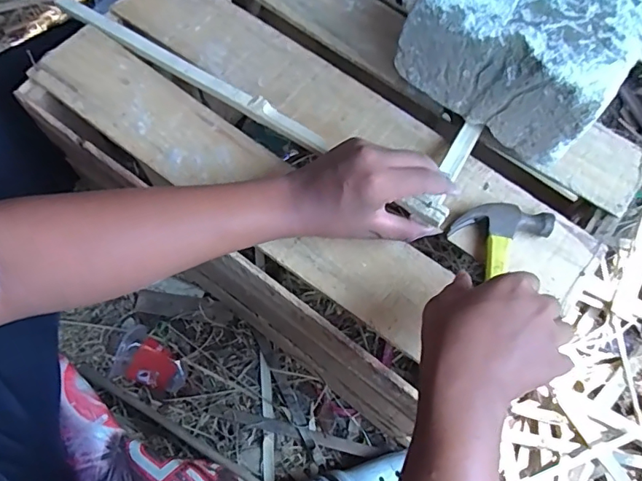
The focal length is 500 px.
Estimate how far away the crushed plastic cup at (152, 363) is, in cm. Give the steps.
Endpoints: (113, 356), (186, 379)
True span ~ 11.8 cm
Span in the image = sqrt((186 - 113)**2 + (379 - 356)**2) = 77 px
Depth = focal length * true span / span in the image = 500 * 11.8 / 77 = 76.6 cm
